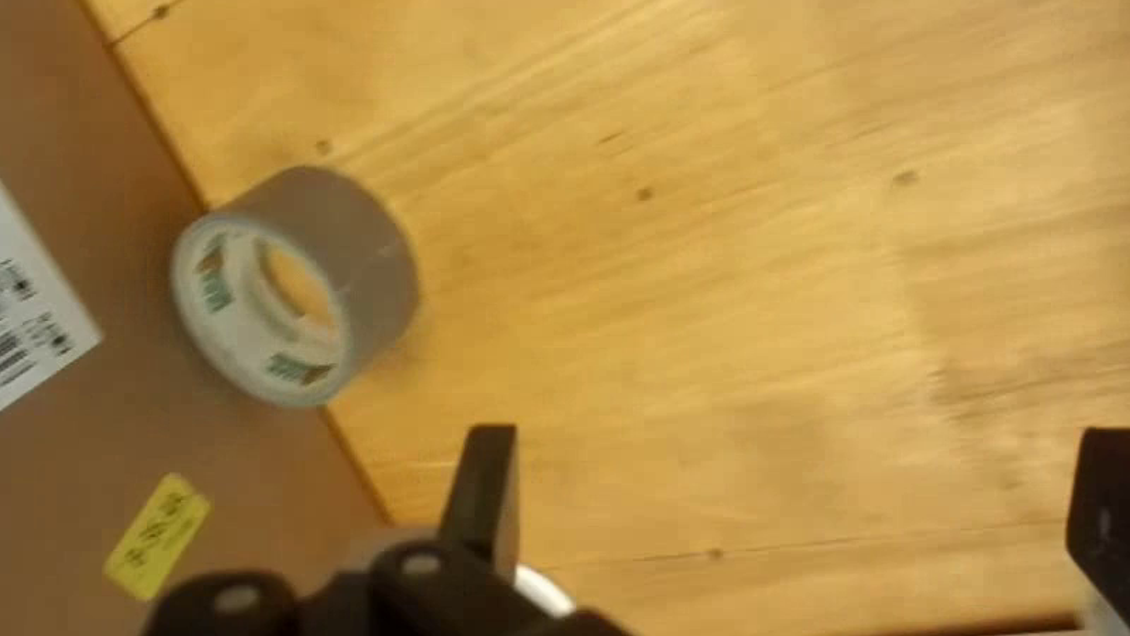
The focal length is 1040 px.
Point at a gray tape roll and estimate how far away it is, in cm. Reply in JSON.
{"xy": [288, 351], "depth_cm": 47.4}
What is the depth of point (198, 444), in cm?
44.9
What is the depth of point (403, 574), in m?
0.113
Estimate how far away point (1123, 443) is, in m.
0.149
